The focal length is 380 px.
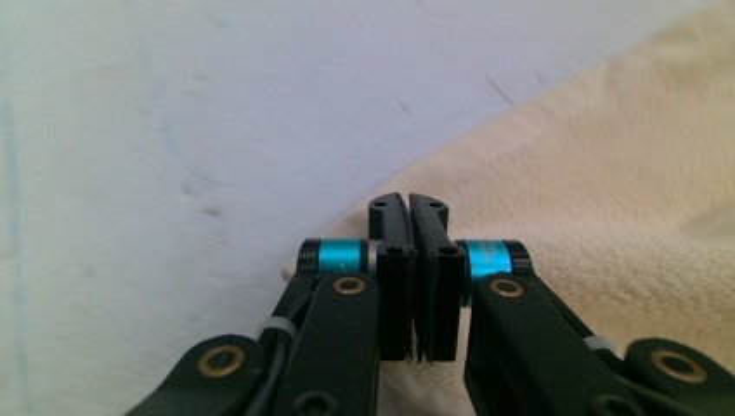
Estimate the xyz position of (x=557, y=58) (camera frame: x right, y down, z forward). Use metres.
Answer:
(0.089, -0.071, 0.176)

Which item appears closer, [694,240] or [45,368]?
[45,368]

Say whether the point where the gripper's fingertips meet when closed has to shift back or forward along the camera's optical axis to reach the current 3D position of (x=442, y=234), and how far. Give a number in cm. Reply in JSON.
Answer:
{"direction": "back", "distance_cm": 3.0}

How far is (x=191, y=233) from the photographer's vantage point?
126mm

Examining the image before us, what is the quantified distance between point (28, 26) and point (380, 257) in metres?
0.203

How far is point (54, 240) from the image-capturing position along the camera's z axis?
12.3 cm

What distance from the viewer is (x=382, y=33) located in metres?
0.178

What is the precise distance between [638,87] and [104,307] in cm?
22.8

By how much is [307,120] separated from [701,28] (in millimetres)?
208

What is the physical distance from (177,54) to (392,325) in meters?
0.155

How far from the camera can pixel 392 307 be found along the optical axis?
7.7cm

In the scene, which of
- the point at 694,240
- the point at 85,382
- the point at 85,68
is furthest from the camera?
the point at 85,68

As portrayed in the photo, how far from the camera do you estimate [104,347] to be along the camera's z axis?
10.8cm

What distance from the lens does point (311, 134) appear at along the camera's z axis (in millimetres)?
148

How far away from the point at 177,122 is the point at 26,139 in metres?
0.054

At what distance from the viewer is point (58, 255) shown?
0.394ft

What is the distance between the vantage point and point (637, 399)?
0.049 metres

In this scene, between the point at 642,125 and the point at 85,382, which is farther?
the point at 642,125

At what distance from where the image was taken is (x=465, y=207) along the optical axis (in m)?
0.125

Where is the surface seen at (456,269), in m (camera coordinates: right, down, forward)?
(0.018, 0.012, 0.076)

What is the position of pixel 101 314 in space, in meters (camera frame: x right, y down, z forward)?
(-0.080, 0.032, 0.112)

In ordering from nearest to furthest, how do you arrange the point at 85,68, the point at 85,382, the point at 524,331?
the point at 524,331, the point at 85,382, the point at 85,68

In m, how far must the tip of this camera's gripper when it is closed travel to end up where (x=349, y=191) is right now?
0.031

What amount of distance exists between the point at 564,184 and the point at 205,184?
13.3cm

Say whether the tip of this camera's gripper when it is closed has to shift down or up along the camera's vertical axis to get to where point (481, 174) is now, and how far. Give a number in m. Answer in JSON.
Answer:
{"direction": "up", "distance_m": 0.020}

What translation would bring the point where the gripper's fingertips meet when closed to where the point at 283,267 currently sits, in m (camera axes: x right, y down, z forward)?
(-0.037, 0.012, 0.008)

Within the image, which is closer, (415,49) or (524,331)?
(524,331)
